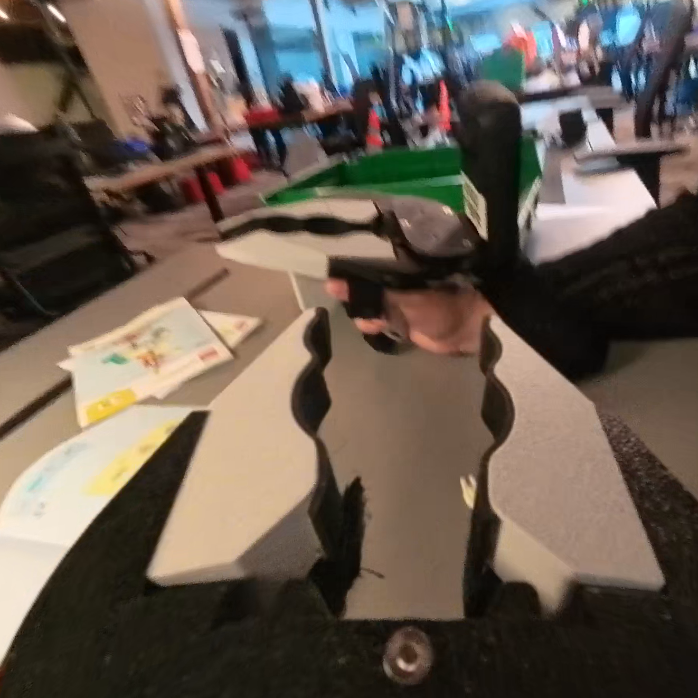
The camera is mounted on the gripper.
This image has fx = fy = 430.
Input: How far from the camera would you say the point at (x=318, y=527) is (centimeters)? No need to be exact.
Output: 7 cm
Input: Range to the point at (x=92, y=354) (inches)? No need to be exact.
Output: 19 in
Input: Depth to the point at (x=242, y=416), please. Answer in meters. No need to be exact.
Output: 0.09 m
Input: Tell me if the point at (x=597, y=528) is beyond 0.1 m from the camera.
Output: no
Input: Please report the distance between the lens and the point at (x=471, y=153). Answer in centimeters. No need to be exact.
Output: 24 cm
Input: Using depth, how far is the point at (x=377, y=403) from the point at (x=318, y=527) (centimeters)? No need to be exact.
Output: 23 cm
